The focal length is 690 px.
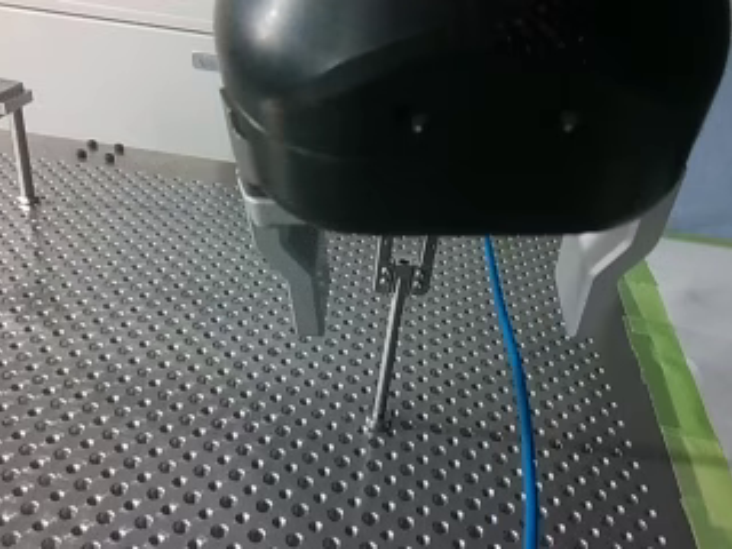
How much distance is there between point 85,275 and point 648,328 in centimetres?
47.3

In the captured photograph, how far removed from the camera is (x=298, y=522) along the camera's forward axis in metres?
0.380

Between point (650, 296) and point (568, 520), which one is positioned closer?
point (568, 520)

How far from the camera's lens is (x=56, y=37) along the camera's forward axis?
1.195 metres

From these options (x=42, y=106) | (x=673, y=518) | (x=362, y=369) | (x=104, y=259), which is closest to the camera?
(x=673, y=518)

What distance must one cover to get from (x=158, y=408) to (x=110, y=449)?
0.140ft

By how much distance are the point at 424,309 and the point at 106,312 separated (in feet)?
0.814

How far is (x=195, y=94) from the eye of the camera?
1.231m

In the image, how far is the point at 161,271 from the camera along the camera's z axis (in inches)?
23.11

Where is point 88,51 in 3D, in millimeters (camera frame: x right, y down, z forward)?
(-466, -374, 1204)

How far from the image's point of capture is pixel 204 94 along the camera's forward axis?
1230mm

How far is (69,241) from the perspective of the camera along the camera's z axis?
61.0cm

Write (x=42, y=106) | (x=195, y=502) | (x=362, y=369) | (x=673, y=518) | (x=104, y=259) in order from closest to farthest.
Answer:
1. (x=195, y=502)
2. (x=673, y=518)
3. (x=362, y=369)
4. (x=104, y=259)
5. (x=42, y=106)

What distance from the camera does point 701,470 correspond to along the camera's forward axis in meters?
0.453

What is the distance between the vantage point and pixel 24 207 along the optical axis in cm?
65.2

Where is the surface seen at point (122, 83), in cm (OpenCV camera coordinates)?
(-41.8, -32.8, 122.9)

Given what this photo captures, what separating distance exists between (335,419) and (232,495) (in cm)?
8.8

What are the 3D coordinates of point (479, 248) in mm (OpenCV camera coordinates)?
(113, -26, 688)

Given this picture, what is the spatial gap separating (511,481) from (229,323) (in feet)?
0.787

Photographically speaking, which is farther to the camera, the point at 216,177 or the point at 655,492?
the point at 216,177

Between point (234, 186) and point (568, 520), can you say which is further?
point (234, 186)

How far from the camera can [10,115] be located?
24.03 inches

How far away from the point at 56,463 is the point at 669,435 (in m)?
0.396
